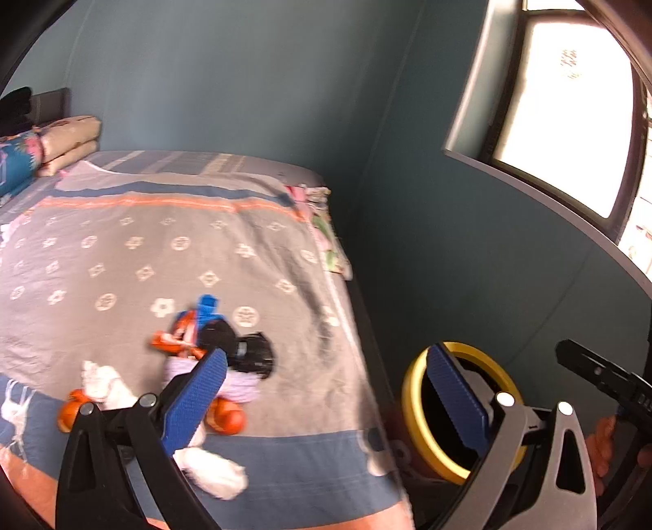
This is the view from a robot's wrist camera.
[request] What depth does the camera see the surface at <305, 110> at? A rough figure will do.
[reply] Roughly 133 cm
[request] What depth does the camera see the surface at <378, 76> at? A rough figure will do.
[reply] Roughly 121 cm
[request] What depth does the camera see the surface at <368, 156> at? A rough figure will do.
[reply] Roughly 155 cm
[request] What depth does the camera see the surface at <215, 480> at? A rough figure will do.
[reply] Roughly 18 cm
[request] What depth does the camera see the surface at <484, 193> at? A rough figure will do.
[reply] Roughly 60 cm
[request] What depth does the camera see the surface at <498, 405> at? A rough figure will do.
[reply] Roughly 6 cm
